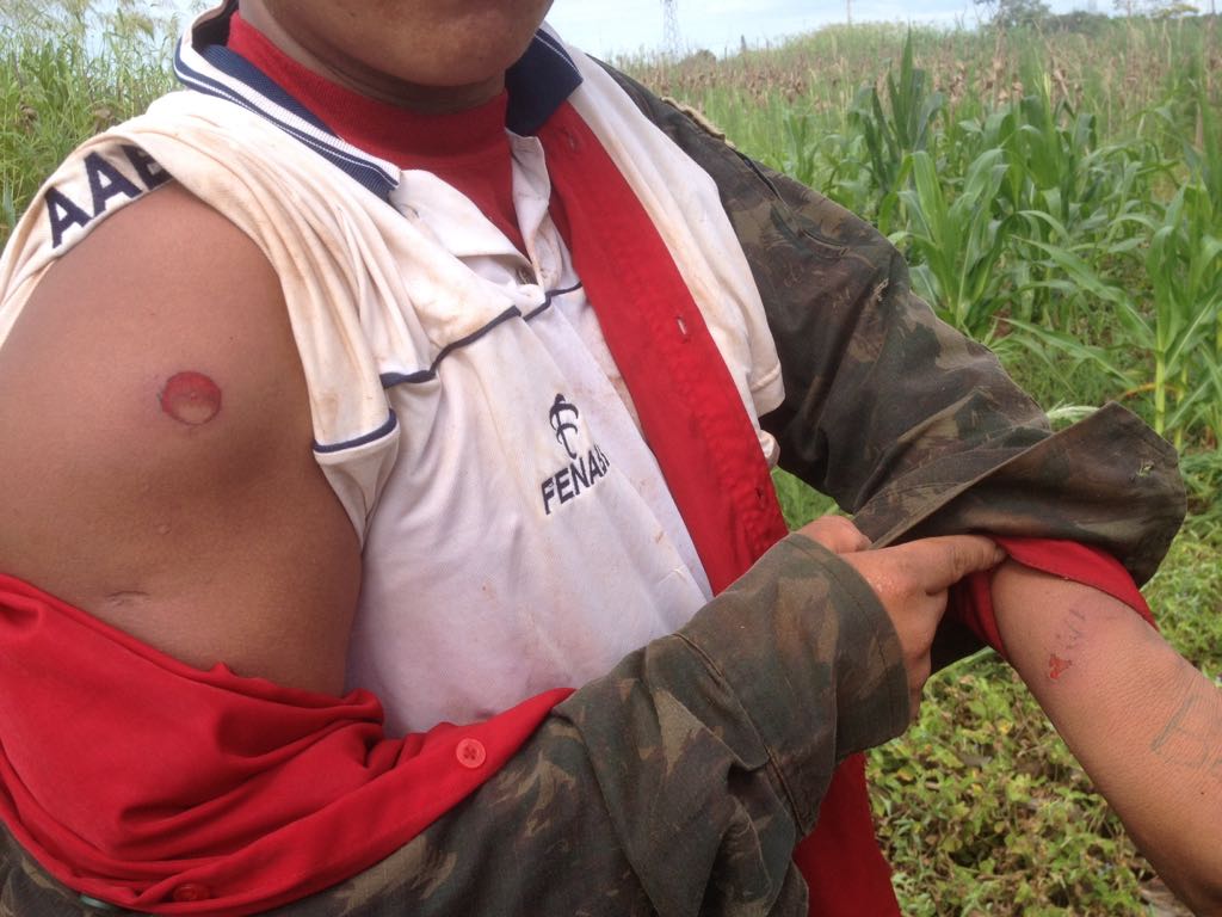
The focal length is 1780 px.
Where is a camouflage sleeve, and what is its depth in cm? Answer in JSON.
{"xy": [920, 389], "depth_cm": 108.7}
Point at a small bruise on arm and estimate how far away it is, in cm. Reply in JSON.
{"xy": [1067, 645], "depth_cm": 98.8}
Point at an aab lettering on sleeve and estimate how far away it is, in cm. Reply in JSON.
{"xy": [102, 190], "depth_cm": 85.8}
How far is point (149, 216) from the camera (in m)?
0.849
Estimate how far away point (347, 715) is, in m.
0.873
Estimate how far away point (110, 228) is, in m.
0.848
